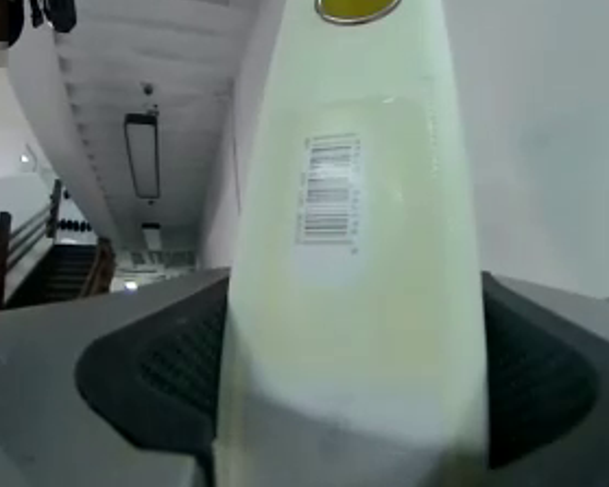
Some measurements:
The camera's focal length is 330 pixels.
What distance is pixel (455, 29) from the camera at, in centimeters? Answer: 36.7 cm
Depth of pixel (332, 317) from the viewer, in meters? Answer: 0.086 m
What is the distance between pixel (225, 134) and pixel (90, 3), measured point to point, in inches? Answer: 50.4 in
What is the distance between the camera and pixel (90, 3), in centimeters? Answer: 131.9 cm
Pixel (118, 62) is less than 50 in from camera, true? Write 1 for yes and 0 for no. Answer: 0
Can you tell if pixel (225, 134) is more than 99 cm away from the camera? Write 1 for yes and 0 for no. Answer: 1
